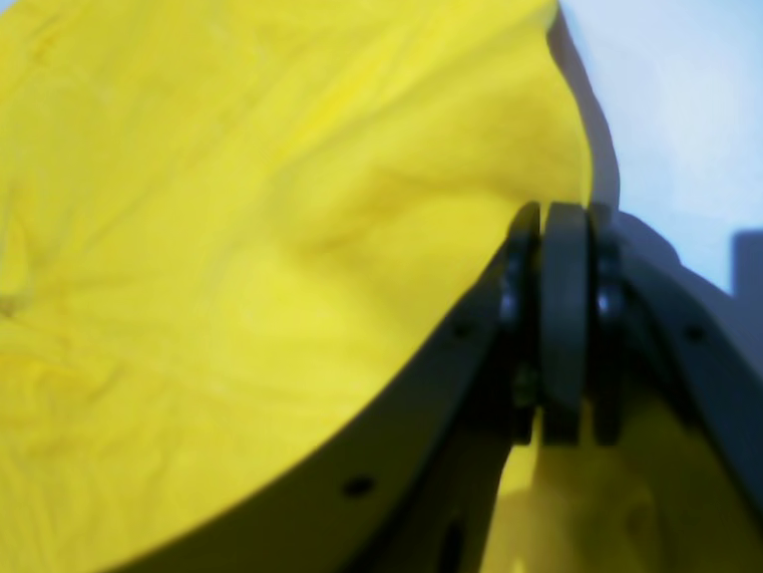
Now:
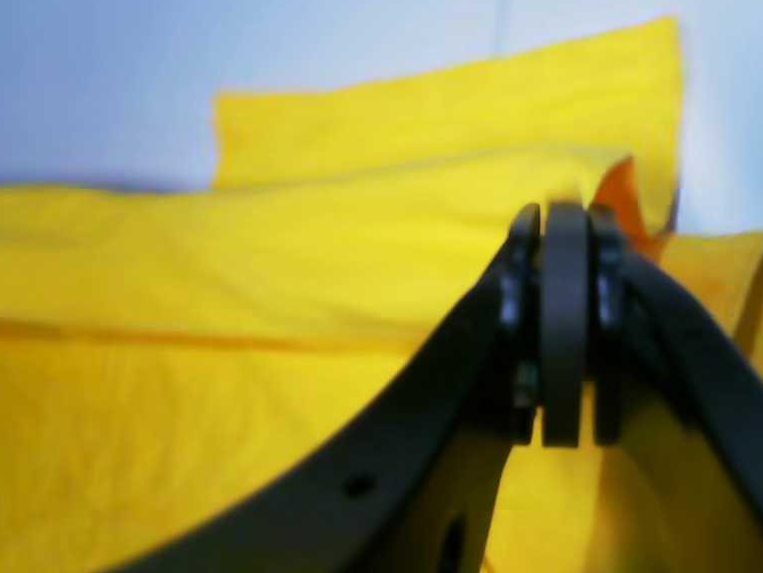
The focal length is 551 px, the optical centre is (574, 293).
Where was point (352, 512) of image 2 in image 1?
on the gripper
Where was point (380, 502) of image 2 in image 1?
on the gripper
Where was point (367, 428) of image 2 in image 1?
on the gripper
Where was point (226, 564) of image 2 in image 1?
on the gripper
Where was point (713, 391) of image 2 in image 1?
on the gripper
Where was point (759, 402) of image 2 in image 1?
on the gripper
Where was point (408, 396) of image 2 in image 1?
on the gripper
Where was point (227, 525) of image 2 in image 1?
on the gripper
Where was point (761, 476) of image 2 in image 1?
on the gripper
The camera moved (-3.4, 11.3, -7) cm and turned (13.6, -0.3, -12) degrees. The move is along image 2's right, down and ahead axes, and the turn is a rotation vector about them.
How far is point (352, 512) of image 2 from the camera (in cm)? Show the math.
In image 1: it moves with the camera, so can't triangulate
Depth ≈ 5.4 cm
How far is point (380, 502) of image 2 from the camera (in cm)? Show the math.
In image 1: it moves with the camera, so can't triangulate
Depth ≈ 5.6 cm
